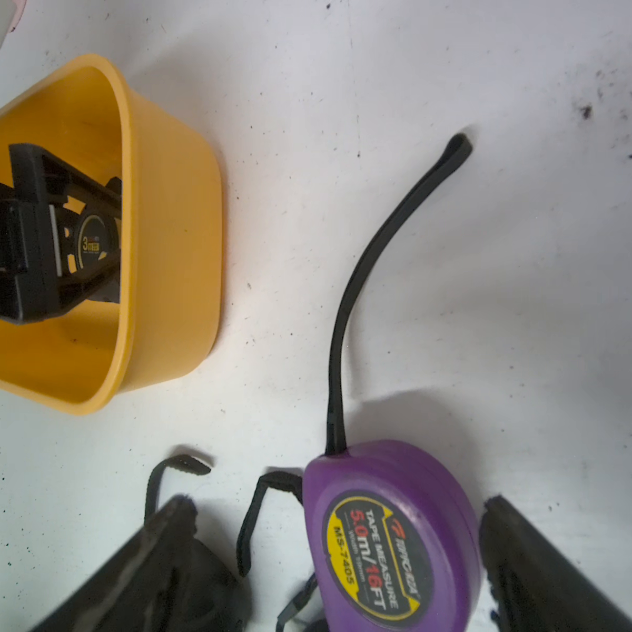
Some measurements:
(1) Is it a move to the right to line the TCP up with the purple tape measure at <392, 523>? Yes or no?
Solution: Yes.
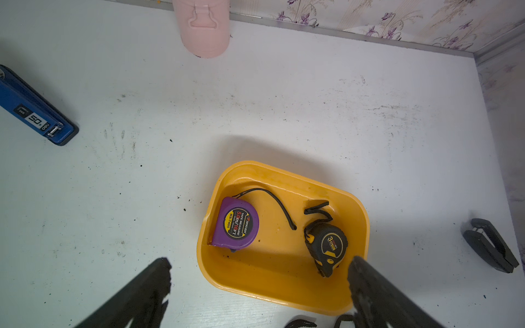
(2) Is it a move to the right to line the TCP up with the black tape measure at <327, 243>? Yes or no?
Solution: Yes.
